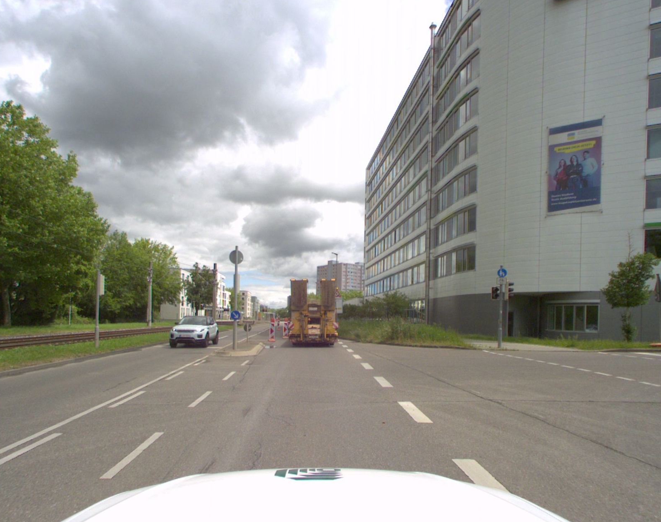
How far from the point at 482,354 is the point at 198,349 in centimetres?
1247

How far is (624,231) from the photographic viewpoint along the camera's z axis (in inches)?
1145

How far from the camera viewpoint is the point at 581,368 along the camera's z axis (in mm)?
11781

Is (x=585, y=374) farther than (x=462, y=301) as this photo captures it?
No

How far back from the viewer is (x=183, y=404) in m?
6.66

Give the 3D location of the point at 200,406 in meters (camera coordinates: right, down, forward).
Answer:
(-2.22, 2.43, 6.46)

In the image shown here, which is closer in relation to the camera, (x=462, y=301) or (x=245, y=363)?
(x=245, y=363)

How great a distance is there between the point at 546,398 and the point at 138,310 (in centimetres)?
8041

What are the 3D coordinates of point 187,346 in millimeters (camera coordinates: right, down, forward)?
(-7469, 4400, 20135)

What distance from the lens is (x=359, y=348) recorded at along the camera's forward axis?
64.4 ft

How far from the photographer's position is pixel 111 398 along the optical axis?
706cm

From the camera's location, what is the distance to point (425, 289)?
150 feet

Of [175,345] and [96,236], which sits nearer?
[175,345]

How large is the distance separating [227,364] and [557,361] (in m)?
10.8

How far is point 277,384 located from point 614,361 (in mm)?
11147

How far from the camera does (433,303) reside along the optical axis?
141 ft

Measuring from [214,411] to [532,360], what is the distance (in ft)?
37.9

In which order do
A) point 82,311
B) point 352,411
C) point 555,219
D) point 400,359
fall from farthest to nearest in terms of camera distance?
point 82,311 > point 555,219 > point 400,359 > point 352,411

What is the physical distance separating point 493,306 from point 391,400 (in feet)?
93.3

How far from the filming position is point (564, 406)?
6919 mm

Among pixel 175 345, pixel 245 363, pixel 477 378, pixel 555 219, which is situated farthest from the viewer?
pixel 555 219

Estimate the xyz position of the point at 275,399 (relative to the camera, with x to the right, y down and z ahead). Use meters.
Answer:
(-1.04, 2.58, 7.27)

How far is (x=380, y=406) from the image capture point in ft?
22.0
